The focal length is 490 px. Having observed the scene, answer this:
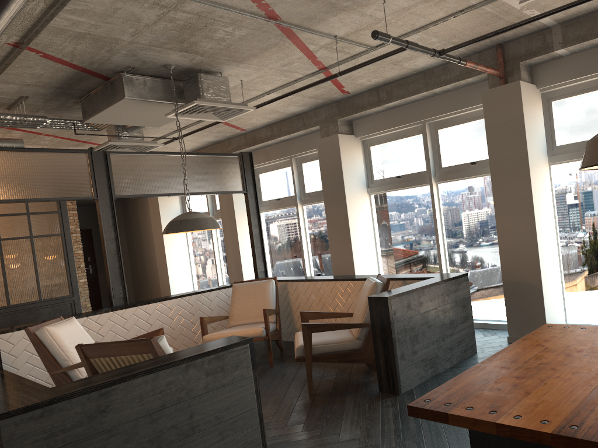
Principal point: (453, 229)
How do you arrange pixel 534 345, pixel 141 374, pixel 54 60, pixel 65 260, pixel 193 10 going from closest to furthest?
1. pixel 534 345
2. pixel 141 374
3. pixel 193 10
4. pixel 54 60
5. pixel 65 260

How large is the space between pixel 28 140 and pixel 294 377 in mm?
5304

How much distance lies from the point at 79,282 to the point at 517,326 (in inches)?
368

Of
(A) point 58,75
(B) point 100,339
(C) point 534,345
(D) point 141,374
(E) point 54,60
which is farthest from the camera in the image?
(B) point 100,339

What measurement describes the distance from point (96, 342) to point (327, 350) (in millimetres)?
1721

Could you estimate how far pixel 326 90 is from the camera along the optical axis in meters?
5.89

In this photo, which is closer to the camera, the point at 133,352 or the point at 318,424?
the point at 133,352

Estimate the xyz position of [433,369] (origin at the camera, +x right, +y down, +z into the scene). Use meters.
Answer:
(-0.17, 1.27, 4.37)

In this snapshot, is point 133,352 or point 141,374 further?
point 133,352

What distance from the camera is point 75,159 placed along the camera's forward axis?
19.1 feet

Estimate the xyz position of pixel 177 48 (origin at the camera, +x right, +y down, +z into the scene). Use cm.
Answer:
(-233, -153, 410)

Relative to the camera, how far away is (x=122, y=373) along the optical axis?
2.52 m

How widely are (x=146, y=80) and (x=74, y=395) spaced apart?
3450 mm

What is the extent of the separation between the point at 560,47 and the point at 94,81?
4476 mm

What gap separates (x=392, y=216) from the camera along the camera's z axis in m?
6.74

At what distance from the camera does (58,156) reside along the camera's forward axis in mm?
5702

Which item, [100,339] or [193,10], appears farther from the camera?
[100,339]

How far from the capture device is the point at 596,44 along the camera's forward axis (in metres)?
4.60

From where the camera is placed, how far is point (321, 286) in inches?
234

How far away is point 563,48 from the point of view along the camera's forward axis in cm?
462

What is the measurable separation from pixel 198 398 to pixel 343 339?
178 centimetres

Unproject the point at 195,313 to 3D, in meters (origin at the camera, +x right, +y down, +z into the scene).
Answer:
(-3.22, 1.06, 6.08)

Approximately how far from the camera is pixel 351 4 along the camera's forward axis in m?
3.68
